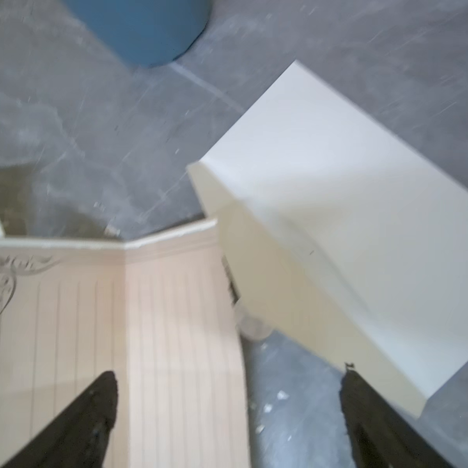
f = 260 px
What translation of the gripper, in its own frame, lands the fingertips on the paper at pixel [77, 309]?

110 millimetres left, 44 millimetres down and 87 millimetres forward

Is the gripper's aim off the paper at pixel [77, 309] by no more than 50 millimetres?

no

